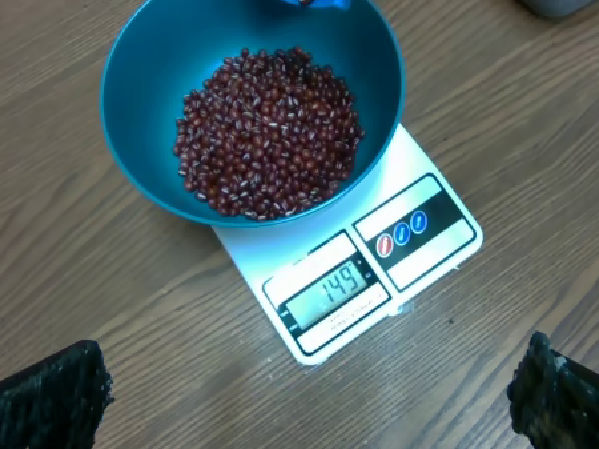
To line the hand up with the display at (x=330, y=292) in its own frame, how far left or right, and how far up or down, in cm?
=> right by 0.8, down by 10.1
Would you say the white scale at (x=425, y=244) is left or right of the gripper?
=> right
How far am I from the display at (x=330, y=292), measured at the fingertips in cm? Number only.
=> 19.3
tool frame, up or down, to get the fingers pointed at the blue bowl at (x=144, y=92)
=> up
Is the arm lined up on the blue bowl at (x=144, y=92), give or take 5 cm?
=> no
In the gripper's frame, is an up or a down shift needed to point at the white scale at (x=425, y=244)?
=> down
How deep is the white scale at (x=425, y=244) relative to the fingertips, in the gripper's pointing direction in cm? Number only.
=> 18.5
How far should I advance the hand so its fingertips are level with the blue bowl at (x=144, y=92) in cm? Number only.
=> 20.7
